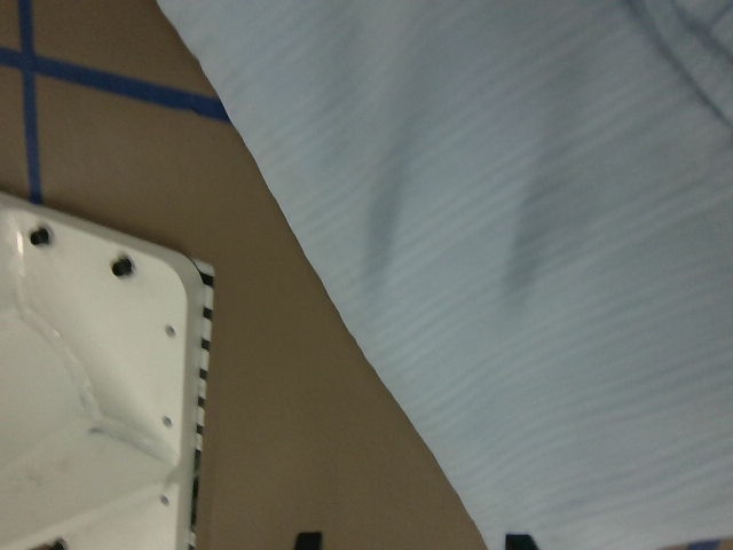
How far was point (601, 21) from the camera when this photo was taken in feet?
0.393
